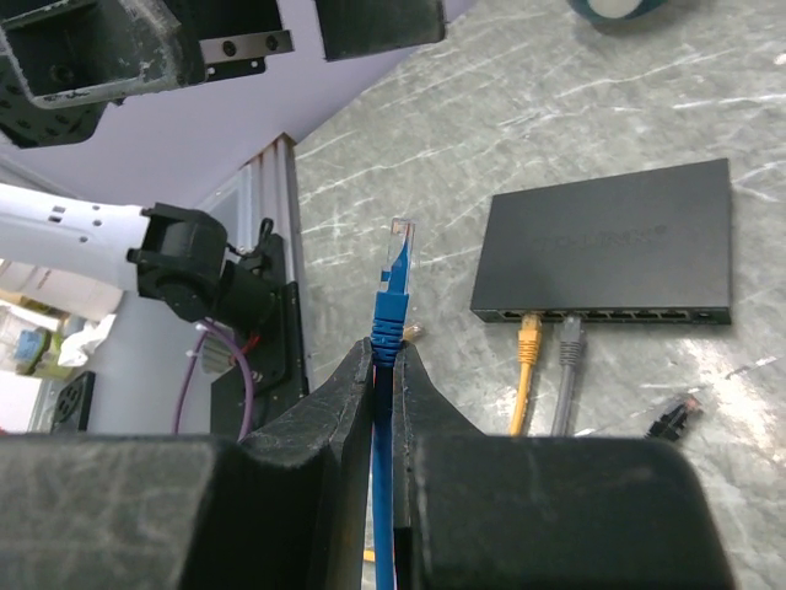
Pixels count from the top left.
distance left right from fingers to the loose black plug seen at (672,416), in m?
0.153 meters right
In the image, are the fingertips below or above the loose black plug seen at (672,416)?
above
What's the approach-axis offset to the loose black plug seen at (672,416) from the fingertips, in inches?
1.4 inches
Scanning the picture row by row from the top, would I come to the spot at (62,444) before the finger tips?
no
